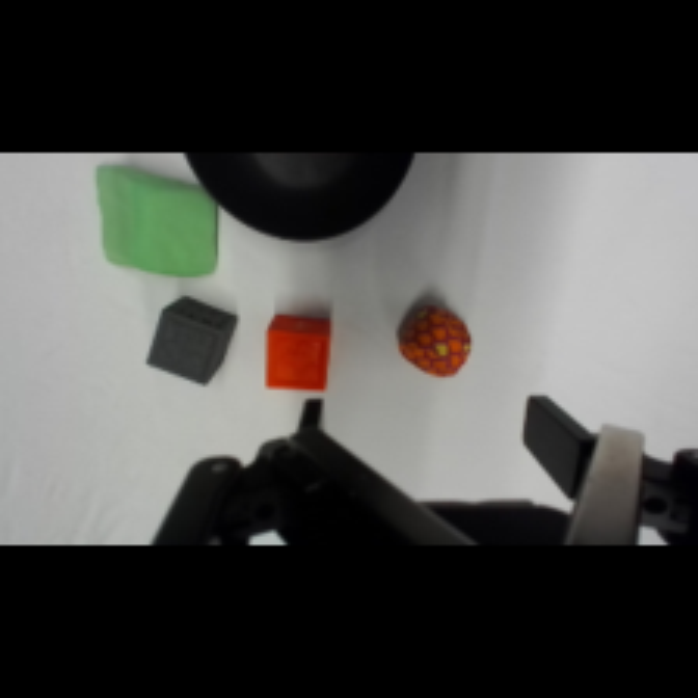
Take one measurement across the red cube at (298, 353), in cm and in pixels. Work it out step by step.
True size ≈ 5.3 cm
Edge pixels: (269, 353), (328, 353)
Size in the image = 328 - 269 = 59 px
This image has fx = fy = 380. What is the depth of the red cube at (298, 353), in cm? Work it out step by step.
Distance = focal length · true size / size in the image = 380 · 5.3 / 59 = 34.1 cm
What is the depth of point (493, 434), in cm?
43.2
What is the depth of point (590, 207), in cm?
35.3
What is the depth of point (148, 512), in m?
0.449
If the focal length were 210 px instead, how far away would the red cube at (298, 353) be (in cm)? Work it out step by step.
Distance = focal length · true size / size in the image = 210 · 5.3 / 59 = 18.9 cm
